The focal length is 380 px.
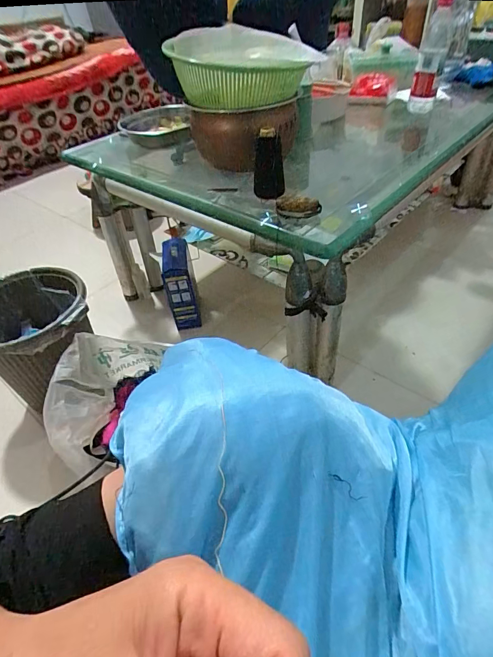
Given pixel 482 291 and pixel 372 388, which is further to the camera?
pixel 482 291

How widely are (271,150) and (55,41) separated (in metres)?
2.190

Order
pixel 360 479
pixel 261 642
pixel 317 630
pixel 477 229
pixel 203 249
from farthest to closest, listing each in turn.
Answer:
pixel 477 229 > pixel 203 249 > pixel 360 479 > pixel 317 630 > pixel 261 642

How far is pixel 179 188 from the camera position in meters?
0.768

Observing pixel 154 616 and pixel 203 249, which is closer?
pixel 154 616

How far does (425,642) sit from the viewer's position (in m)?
0.277

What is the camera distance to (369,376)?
906 mm

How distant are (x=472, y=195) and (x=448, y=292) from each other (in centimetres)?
55.8

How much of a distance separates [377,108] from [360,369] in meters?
0.705

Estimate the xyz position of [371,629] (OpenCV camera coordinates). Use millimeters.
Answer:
(91, 220, 278)

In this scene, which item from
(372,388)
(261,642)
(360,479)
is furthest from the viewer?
(372,388)

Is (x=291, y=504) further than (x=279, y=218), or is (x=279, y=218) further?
(x=279, y=218)

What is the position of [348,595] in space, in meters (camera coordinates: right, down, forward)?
(0.076, 0.199, 0.283)

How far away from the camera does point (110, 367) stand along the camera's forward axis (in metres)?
0.807

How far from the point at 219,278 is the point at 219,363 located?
74.9 cm

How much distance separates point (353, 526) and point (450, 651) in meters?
0.096

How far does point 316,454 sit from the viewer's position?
31.1 centimetres

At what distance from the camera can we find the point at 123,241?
1.143 meters

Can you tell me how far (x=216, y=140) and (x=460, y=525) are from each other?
75.1cm

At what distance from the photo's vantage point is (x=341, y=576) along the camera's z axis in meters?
0.287

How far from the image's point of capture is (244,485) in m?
0.283

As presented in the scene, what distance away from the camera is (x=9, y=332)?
0.858 metres

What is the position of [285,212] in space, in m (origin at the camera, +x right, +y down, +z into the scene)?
(0.063, -0.187, 0.614)
